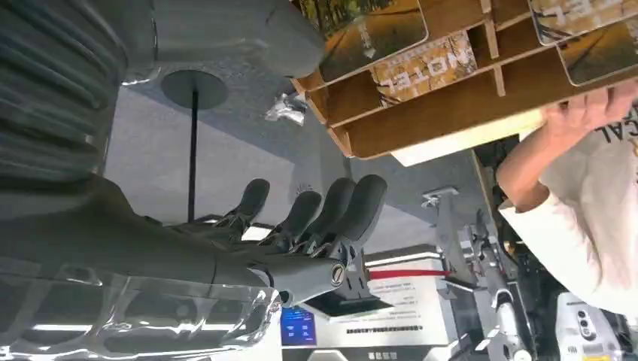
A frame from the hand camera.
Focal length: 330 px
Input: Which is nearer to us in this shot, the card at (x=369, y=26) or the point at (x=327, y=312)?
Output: That's the card at (x=369, y=26).
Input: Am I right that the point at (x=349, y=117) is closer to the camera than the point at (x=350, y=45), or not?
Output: no
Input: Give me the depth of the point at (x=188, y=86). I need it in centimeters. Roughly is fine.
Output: 141 cm, roughly.
